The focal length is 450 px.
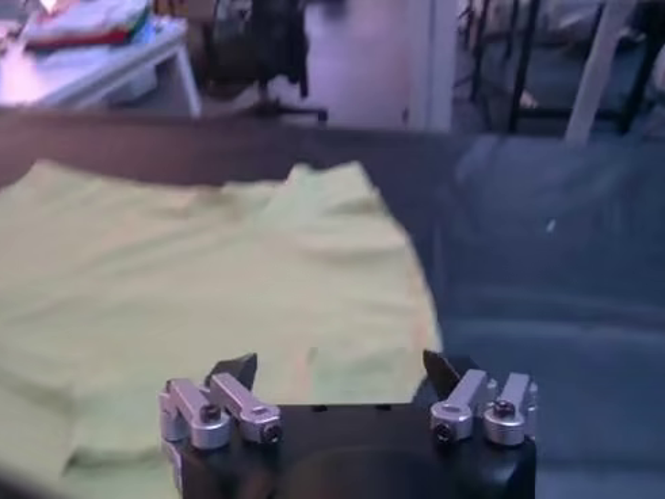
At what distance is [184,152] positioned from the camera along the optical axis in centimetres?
62.9

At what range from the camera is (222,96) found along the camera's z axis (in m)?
2.056

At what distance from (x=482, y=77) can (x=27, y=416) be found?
9.044ft

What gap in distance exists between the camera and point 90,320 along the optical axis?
39.3 centimetres

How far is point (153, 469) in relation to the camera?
0.287 meters

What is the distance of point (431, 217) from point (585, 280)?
156 millimetres

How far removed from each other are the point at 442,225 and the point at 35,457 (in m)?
0.397

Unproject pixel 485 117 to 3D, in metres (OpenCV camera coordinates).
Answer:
(0.783, -0.677, 2.316)

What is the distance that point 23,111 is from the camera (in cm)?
80.2

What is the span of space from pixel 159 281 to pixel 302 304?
0.484 feet

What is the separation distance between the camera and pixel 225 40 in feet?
6.099

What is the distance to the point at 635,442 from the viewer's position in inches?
11.23

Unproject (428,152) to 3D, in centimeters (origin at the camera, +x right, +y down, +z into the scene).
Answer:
(12.3, -12.4, 57.7)

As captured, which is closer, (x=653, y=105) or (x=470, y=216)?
(x=470, y=216)

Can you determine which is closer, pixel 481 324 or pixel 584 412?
pixel 584 412

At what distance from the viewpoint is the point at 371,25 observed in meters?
3.818

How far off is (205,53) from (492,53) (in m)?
2.054

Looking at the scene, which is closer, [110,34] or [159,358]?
[159,358]

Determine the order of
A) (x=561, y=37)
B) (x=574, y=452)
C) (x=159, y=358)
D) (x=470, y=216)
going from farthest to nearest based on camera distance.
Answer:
1. (x=561, y=37)
2. (x=470, y=216)
3. (x=159, y=358)
4. (x=574, y=452)

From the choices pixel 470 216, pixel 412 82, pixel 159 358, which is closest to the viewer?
pixel 159 358

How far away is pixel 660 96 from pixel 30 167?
278.9 centimetres

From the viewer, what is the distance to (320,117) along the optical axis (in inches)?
94.17

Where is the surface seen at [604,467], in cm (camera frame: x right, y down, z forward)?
(16.8, 13.4, 27.5)
